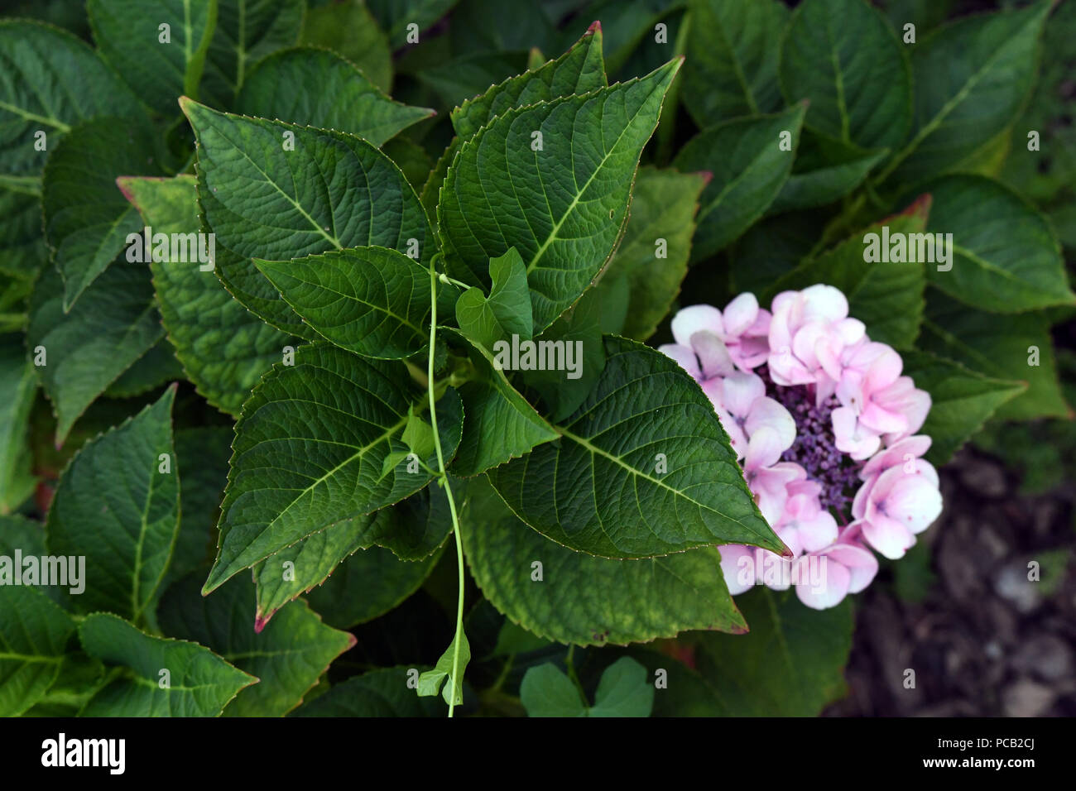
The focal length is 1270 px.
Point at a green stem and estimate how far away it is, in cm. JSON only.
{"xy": [445, 482], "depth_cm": 46.8}
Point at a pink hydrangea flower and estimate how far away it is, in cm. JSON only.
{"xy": [813, 439], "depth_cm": 57.1}
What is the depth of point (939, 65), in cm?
71.6
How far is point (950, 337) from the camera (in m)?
0.750
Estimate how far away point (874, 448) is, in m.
0.552
